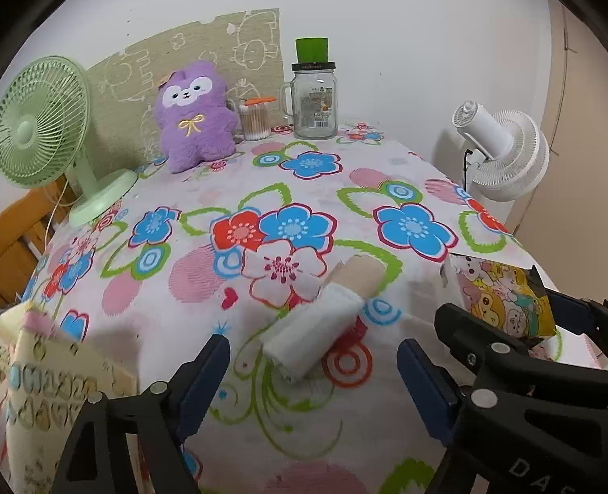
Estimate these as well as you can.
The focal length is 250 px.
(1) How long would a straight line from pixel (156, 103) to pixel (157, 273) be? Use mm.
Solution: 342
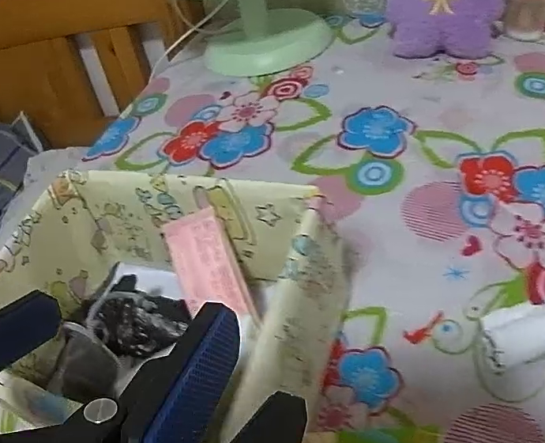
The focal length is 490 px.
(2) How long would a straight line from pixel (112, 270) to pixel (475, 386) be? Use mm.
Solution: 272
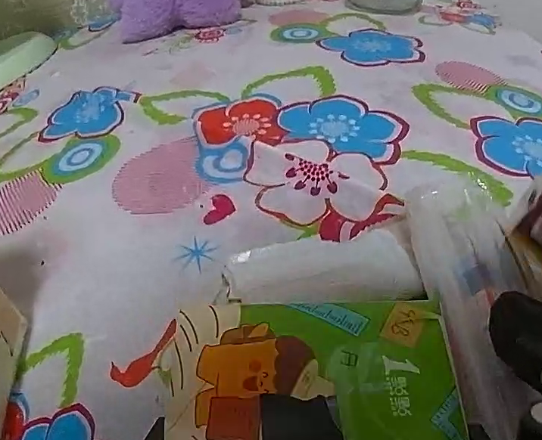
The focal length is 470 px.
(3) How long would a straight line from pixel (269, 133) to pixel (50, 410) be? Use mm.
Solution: 174
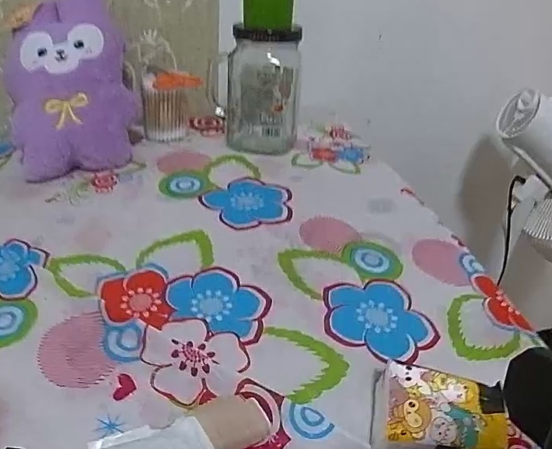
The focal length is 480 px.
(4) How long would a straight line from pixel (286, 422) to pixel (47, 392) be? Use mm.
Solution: 140
